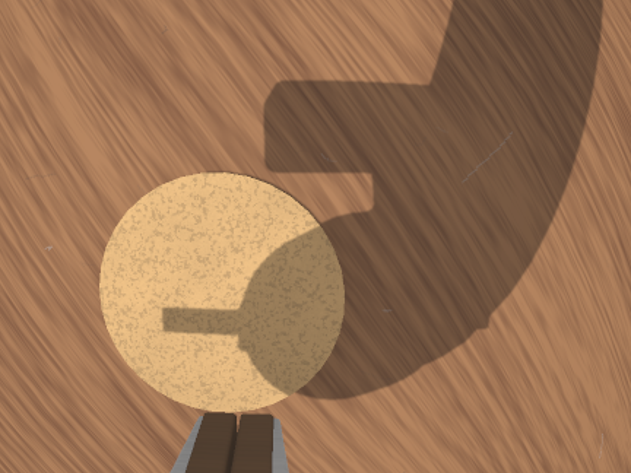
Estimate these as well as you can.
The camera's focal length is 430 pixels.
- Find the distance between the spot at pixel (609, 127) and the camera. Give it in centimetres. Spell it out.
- fifteen centimetres
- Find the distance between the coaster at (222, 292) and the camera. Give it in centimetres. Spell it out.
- fourteen centimetres
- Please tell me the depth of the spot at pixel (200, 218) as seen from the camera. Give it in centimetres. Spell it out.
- fourteen centimetres
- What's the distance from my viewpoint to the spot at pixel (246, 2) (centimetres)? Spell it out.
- thirteen centimetres
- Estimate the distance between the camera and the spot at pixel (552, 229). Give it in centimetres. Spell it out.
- fifteen centimetres
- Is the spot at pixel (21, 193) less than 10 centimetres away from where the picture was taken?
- no
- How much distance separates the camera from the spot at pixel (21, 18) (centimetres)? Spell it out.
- thirteen centimetres
